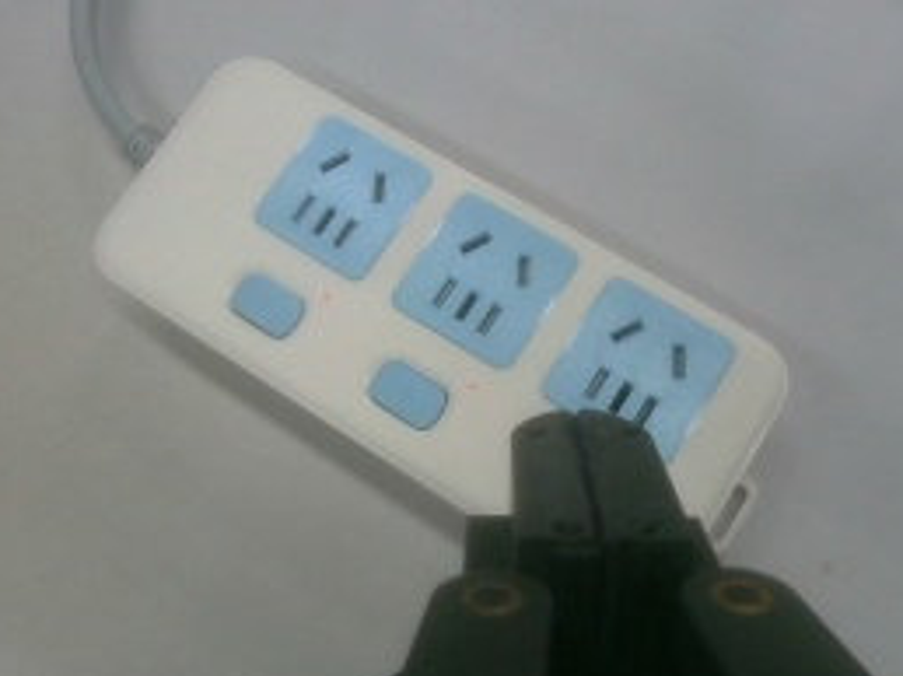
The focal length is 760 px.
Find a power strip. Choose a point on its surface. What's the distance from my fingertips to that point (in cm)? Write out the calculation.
Where the fingertips would meet: at (566, 464), depth ≈ 11.2 cm
Power strip: at (421, 306), depth ≈ 18.1 cm
Ahead = object depth - fingertip depth = 18.1 - 11.2 = 6.9 cm
Right of the fingertips ≈ -2.9 cm
Down from the fingertips ≈ -3.3 cm
Distance = sqrt(ahead^2 + right^2 + down^2) = sqrt(6.9^2 + (-2.9)^2 + (-3.3)^2) = 8.2 cm
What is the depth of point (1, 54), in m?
0.236
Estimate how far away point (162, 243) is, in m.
0.190
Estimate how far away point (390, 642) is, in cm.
19.6
